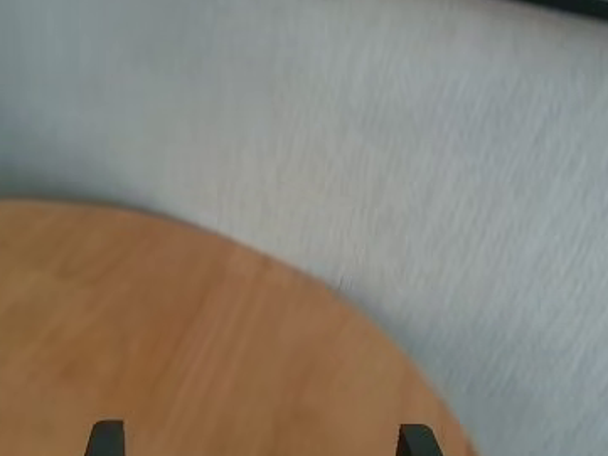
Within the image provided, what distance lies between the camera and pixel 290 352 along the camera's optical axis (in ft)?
1.51

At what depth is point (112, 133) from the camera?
57.9cm

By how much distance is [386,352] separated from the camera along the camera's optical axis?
0.48m

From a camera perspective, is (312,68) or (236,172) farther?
(236,172)

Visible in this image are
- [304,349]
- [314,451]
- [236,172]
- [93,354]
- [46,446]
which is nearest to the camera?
[46,446]

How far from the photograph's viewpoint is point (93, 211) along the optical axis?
1.862ft

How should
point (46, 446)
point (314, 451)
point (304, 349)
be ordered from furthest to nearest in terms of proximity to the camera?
point (304, 349) → point (314, 451) → point (46, 446)

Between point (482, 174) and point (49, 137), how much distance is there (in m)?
0.40

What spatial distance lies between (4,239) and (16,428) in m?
0.20

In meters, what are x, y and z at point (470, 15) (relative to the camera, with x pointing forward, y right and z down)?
(0.411, 0.096, -0.124)

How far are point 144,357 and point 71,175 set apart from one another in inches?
10.44

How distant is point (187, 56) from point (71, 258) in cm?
18.1

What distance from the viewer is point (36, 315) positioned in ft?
1.46

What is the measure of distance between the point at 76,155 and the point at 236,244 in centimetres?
18.4

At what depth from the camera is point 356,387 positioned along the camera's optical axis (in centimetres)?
44.2

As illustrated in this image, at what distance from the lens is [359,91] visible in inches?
18.16

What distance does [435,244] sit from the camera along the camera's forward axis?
1.590ft

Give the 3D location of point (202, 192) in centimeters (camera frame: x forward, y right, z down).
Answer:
(56.1, -8.6, -3.0)

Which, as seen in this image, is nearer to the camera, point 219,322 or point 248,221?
point 219,322

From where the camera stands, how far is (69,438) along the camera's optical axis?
36.4cm

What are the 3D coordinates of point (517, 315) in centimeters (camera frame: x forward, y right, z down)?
(47.9, 14.7, 6.1)

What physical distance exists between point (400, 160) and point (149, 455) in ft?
0.83

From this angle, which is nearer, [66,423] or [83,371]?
[66,423]
